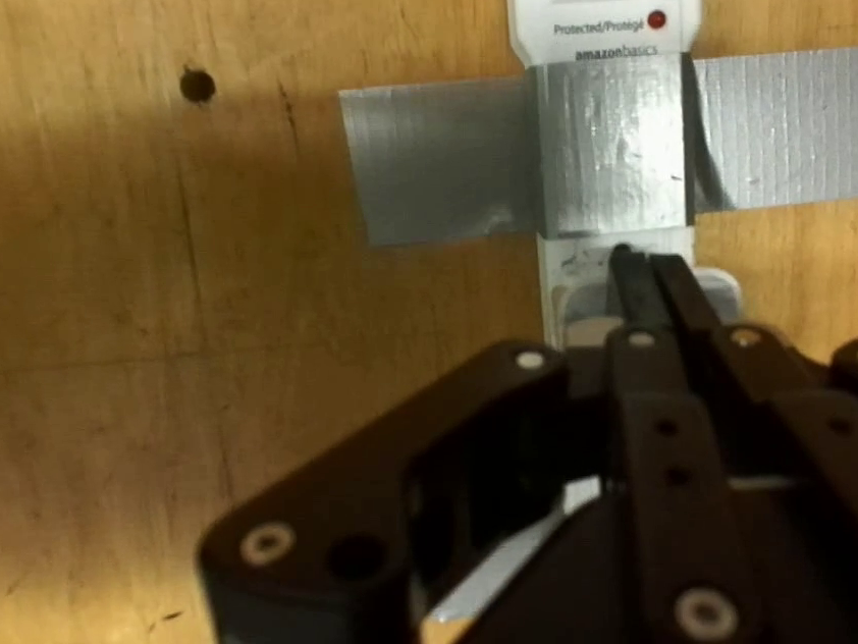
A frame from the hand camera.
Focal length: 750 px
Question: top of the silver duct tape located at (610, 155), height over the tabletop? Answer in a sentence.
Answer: Measured up from the tabletop, the highest point of the silver duct tape located at (610, 155) is at 1.1 in.

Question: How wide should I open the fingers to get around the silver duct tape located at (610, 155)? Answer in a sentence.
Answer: The span of the silver duct tape located at (610, 155) from edge to edge is 1.6 in.

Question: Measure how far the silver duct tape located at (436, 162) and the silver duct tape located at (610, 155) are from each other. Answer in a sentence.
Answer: Measured point to point, the silver duct tape located at (436, 162) and the silver duct tape located at (610, 155) are 2.2 in apart.

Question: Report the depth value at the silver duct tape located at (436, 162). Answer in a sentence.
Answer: Judging by eye, the silver duct tape located at (436, 162) is 9.0 in from the camera.

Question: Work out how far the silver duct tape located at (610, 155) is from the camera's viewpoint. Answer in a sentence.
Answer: The silver duct tape located at (610, 155) is at a depth of 8.1 in.

